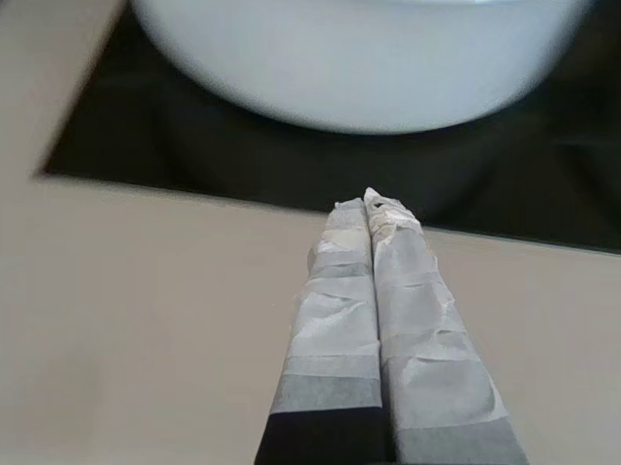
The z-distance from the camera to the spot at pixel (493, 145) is 326 millimeters.
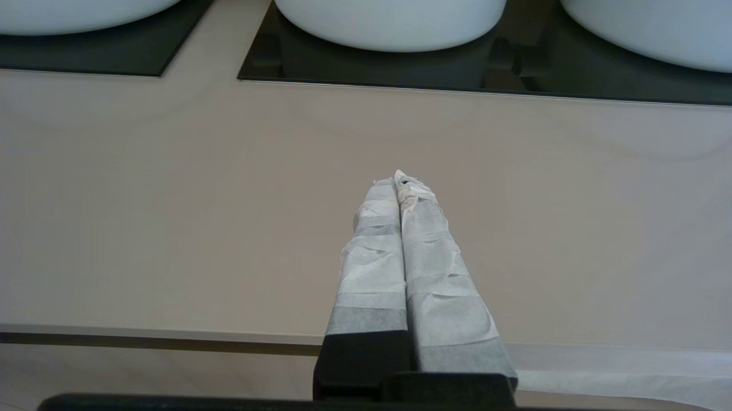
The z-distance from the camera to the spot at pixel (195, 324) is 238 millimeters.
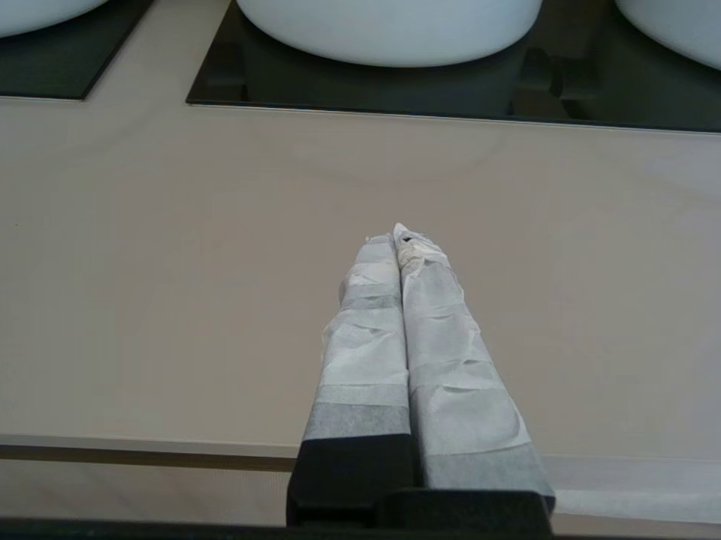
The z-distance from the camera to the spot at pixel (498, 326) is 277 millimeters.
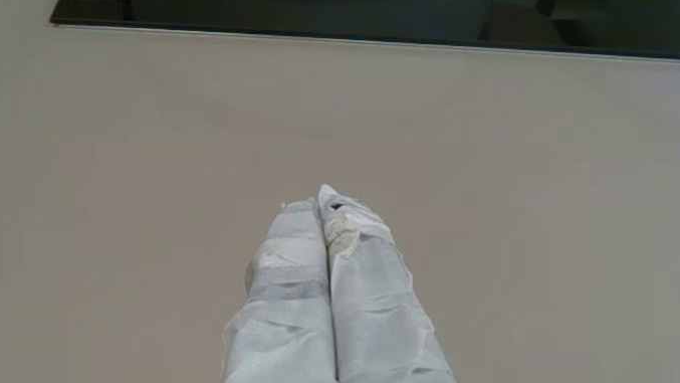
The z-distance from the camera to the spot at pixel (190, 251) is 289 millimeters.
